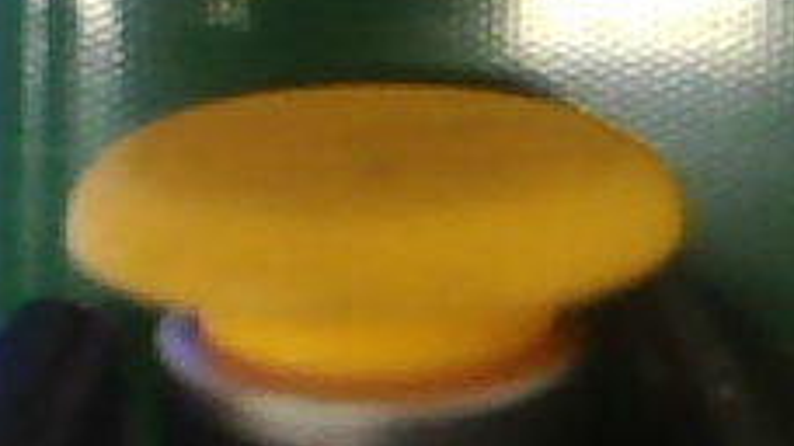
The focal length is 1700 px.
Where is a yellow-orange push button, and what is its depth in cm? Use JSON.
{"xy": [363, 242], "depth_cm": 10.7}
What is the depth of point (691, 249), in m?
0.143
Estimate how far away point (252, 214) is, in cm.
11.0
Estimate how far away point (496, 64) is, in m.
0.142
